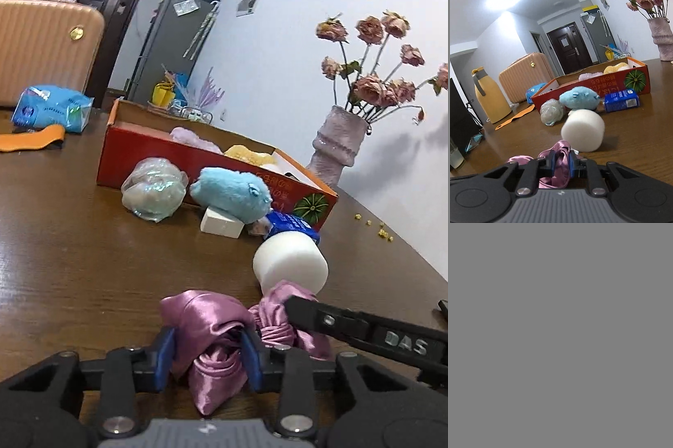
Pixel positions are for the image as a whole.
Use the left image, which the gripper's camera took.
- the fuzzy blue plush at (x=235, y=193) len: 85 mm
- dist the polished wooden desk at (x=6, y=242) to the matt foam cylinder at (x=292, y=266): 221 mm
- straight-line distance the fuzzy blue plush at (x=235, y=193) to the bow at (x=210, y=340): 195 mm
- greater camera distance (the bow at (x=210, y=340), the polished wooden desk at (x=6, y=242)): The polished wooden desk
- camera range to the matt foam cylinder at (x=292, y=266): 232 mm
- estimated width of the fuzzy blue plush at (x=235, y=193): 46 mm
